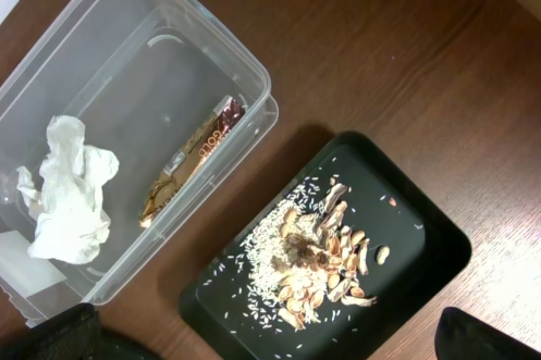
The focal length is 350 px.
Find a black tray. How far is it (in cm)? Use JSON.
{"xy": [410, 226], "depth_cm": 39.3}
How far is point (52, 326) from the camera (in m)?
0.077
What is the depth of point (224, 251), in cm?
40.6
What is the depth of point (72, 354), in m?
0.082
